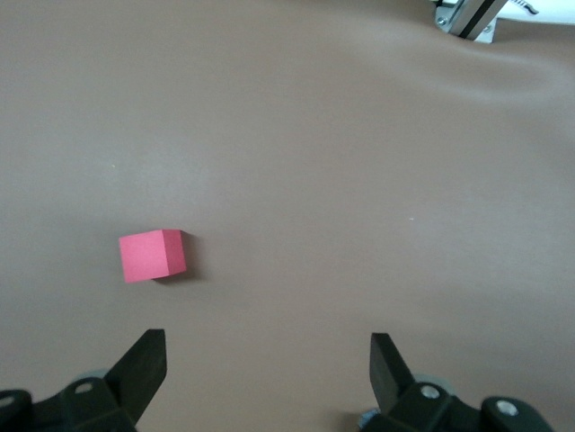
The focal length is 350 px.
### What distance separates the red cube seen at column 152, row 256 from pixel column 243, row 338?
17.0 cm.

### Could you work out the distance between pixel column 248, row 130 and pixel column 488, row 83?
33.7 cm.

### Find the depth of pixel column 206, row 138.
50.0 cm.

### From the viewpoint of this shot, is the red cube seen at column 152, row 256 under 70 cm away?
Yes.

### Please report the distance between the lens and pixel column 248, row 130.
49.6 cm.

### What is the distance between the camera and pixel column 19, row 163?
51.8 cm.

